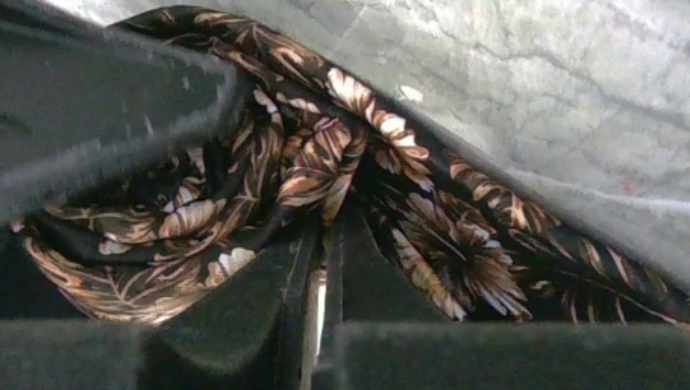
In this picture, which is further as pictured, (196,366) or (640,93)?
(640,93)

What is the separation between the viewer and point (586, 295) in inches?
4.04

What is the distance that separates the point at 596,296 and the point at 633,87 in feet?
0.132

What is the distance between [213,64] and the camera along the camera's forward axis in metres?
0.113

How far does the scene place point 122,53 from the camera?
114 mm

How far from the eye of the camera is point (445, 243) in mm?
117

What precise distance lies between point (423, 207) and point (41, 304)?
0.114m

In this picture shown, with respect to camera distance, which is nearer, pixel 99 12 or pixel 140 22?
pixel 140 22

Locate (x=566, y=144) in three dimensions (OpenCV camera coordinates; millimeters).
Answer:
(30, -7, 88)

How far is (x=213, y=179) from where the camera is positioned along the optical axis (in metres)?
0.130

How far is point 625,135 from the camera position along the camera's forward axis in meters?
0.079

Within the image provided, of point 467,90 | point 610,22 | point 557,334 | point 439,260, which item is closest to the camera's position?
point 557,334

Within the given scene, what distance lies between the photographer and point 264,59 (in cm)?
12.4

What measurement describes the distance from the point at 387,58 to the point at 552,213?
0.116 feet

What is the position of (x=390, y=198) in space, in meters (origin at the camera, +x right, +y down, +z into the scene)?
(0.008, 0.000, 0.121)

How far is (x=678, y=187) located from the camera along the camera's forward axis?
0.261 feet

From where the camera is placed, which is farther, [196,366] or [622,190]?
[622,190]

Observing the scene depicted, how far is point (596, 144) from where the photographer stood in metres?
0.084

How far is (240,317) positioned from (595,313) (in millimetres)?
55

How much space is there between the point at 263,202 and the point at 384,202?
0.077 feet

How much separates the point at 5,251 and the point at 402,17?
0.463 feet

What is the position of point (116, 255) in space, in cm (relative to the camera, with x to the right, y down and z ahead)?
(-4.6, 1.2, 13.4)

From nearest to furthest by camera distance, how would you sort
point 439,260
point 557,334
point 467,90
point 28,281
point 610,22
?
point 557,334
point 610,22
point 467,90
point 439,260
point 28,281
